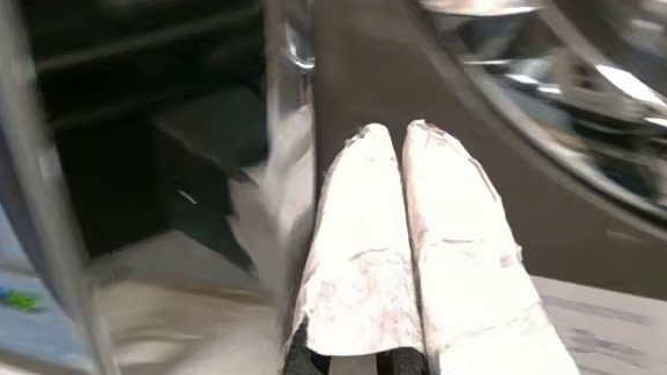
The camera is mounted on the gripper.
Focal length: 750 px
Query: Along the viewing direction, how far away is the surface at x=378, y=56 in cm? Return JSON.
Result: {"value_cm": 46.6}
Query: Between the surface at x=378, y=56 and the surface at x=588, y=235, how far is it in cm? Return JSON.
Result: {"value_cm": 16.4}
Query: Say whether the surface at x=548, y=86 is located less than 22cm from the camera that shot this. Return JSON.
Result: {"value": false}
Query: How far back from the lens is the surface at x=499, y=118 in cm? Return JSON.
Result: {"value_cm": 43.4}
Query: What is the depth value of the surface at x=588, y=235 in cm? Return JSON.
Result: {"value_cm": 44.0}
